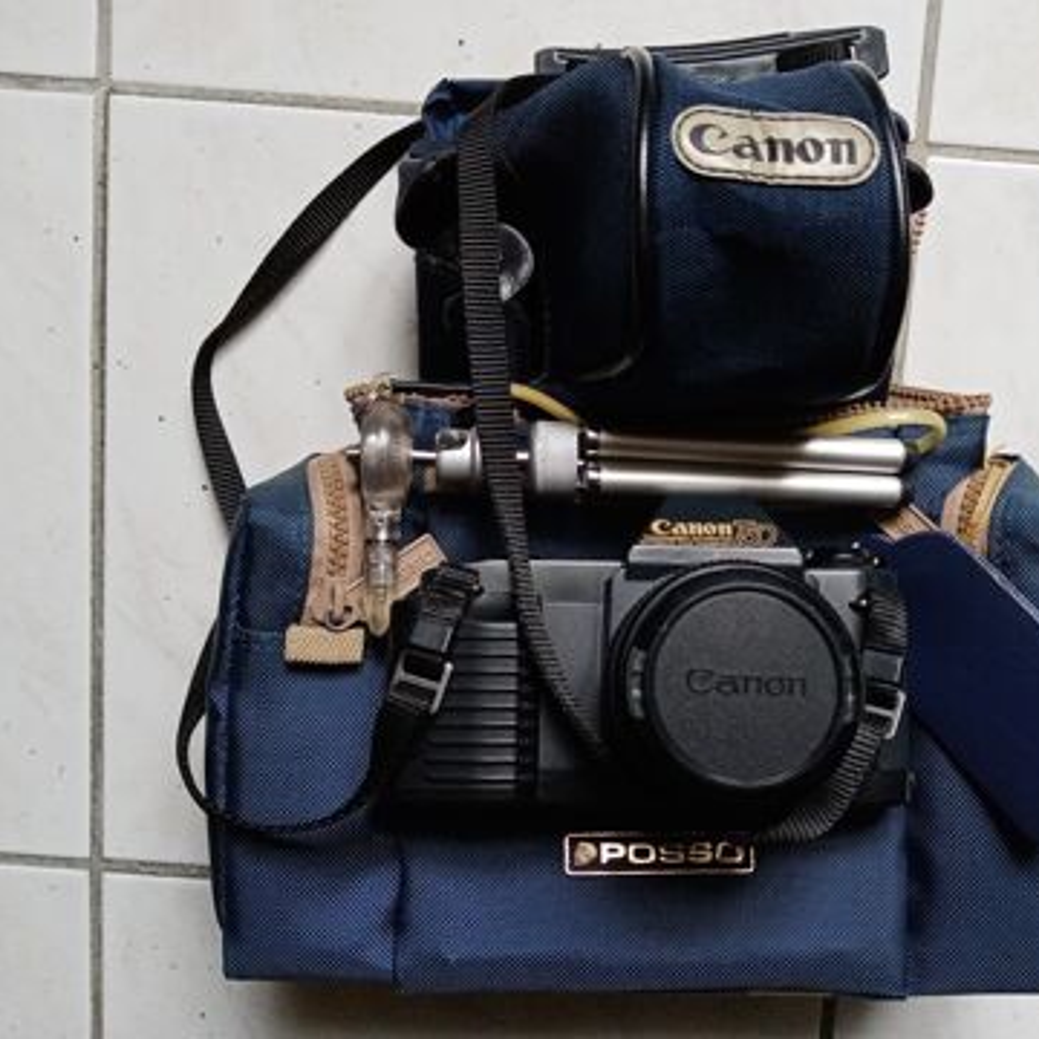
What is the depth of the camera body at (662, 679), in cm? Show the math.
Edges: (394, 689), (904, 689)
Real size ≈ 14.6 cm
Size in pixels = 904 − 394 = 510 px
Focal length ≈ 1040 px
Distance from the camera = focal length × real size ÷ size in pixels = 1040 × 14.6 ÷ 510 = 29.8 cm
